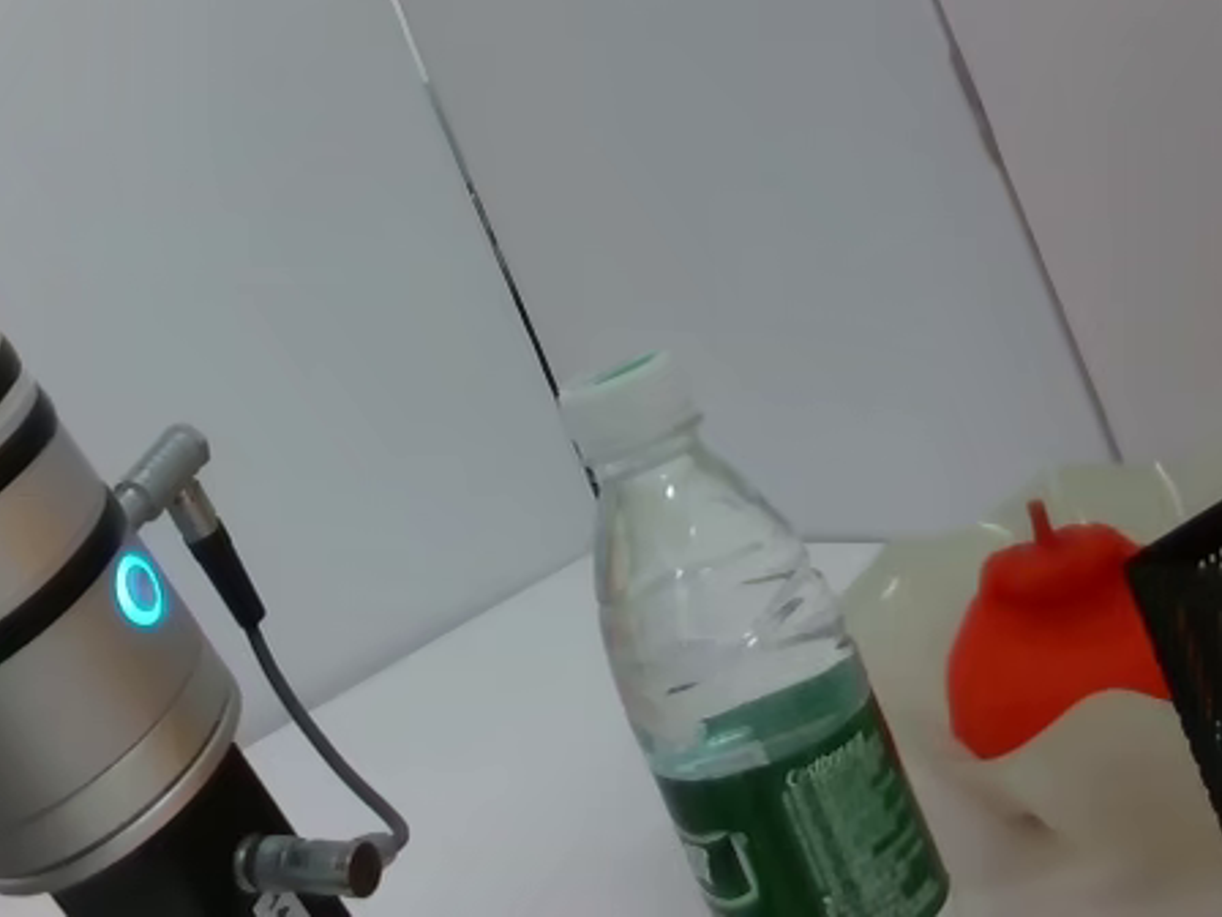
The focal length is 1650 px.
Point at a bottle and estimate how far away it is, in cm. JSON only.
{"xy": [737, 686], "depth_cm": 39.6}
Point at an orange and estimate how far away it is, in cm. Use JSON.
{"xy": [1032, 637], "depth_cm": 48.3}
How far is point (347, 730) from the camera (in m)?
0.852
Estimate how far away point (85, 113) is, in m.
0.918
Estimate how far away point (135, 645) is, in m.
0.355
